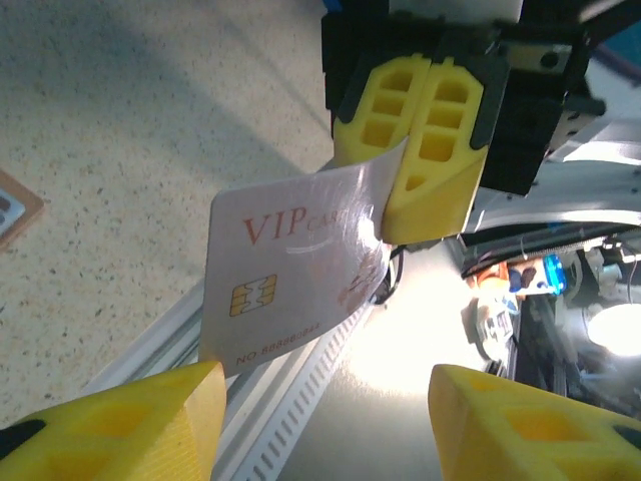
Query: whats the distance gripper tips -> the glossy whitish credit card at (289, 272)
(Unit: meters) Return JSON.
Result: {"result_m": 0.028}
